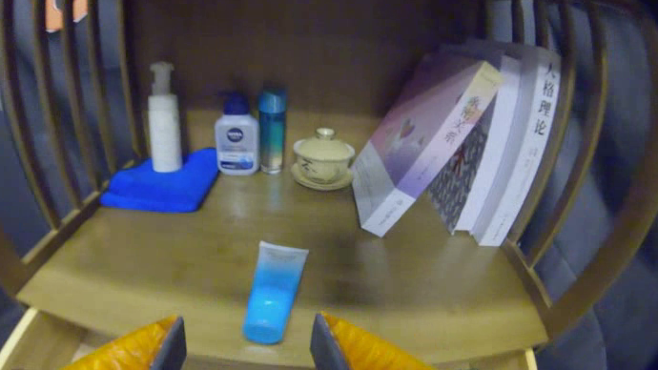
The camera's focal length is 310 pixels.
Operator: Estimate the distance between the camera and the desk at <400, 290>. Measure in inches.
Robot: Depth: 10 in.
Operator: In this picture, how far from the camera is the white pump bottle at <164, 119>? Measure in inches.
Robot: Roughly 15 in from the viewpoint.
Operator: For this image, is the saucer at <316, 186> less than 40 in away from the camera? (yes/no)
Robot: yes
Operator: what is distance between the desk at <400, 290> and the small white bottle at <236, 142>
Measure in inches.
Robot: The distance is about 12 in.
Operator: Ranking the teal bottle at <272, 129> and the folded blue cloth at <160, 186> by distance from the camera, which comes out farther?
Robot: I'd go with the teal bottle.
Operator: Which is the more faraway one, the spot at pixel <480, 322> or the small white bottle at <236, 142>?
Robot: The small white bottle at <236, 142> is more distant.
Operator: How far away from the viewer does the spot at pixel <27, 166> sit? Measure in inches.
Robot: It's 7 in away.
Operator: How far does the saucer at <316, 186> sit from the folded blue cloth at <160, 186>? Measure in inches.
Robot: Around 8 in, point to point.
